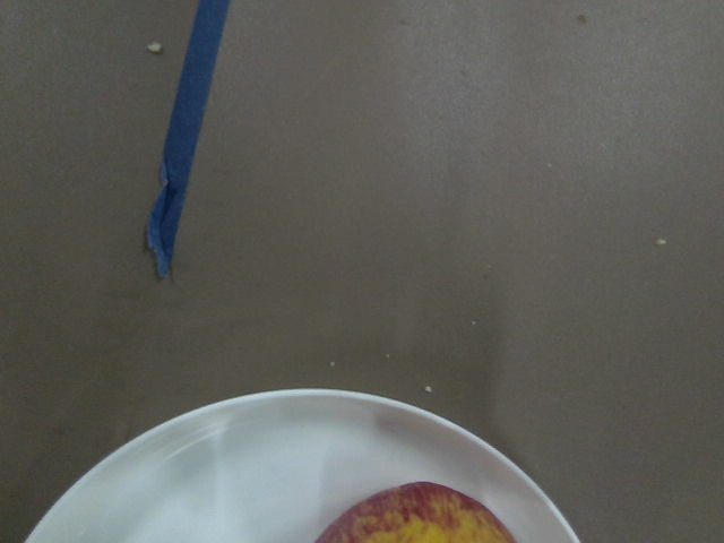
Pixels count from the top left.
[request] What is the distance between the camera and the spot at pixel (173, 523)? No need to be exact.
[reply] The camera is 6 inches from the spot at pixel (173, 523).
[request] Say the depth of the spot at pixel (431, 130). No need to be exact.
[reply] 7 inches, roughly.
[request] If I'm looking through this camera, how far away is the spot at pixel (684, 69)? No need to be exact.
[reply] Somewhere near 7 inches.
[request] What's the 3D distance the spot at pixel (684, 69) to the spot at pixel (431, 130)? No need to be exact.
[reply] About 4 inches, straight-line.
[request] I'm wondering how far the spot at pixel (637, 246) is from the spot at pixel (210, 399). No need to be exact.
[reply] It's about 6 inches.
[request] Is it more than 10 inches from the camera to the spot at pixel (637, 246)? (Y/N)
[reply] N
